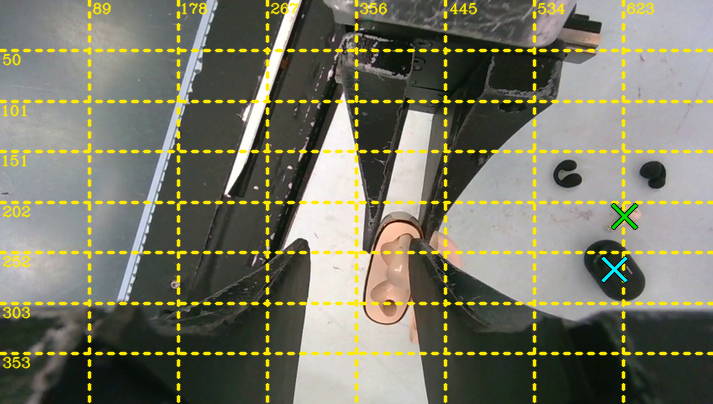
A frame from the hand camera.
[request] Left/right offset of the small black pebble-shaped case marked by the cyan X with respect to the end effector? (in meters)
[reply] right by 0.243 meters
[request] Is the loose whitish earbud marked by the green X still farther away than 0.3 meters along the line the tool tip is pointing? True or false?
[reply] false
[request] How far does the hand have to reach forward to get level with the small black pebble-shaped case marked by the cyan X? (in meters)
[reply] around 0.086 meters
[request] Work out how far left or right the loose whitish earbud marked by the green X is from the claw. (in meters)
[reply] right by 0.260 meters
